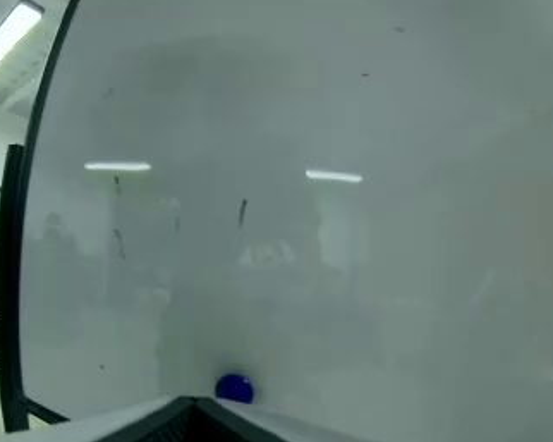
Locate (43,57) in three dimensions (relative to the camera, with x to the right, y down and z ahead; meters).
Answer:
(-2.056, -1.740, 1.715)

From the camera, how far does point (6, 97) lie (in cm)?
182.9

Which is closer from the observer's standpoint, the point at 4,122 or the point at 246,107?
the point at 246,107

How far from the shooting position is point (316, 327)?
17.9cm

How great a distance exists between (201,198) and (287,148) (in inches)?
2.95

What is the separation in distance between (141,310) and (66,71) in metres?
0.301

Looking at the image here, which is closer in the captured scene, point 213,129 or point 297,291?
point 297,291

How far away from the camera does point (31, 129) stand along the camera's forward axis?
0.220m

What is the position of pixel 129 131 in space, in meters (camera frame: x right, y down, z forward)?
(-0.128, -0.087, 0.211)

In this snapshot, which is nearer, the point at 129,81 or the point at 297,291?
the point at 297,291

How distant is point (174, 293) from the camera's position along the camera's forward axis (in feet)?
0.606

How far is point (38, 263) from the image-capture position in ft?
0.634

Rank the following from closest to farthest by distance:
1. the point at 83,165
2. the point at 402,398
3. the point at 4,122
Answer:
the point at 402,398 < the point at 83,165 < the point at 4,122

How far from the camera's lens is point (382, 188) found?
0.194 metres

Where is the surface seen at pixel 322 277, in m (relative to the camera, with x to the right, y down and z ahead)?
(0.033, 0.039, 0.184)

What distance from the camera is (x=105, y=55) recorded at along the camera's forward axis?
0.230 m

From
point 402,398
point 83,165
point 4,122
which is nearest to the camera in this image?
point 402,398

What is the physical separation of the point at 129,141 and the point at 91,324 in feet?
0.571

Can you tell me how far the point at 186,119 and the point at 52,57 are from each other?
0.246 metres

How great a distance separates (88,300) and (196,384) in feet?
0.415

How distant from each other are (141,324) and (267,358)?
0.349ft

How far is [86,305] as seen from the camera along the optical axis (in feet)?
0.606

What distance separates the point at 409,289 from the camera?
182 mm
